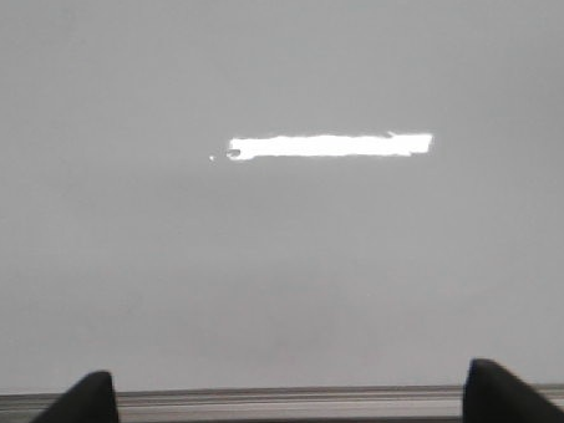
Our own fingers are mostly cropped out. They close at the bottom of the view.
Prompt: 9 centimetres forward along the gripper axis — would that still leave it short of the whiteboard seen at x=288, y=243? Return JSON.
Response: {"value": true}

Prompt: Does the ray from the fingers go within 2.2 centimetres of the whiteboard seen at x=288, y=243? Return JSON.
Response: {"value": false}

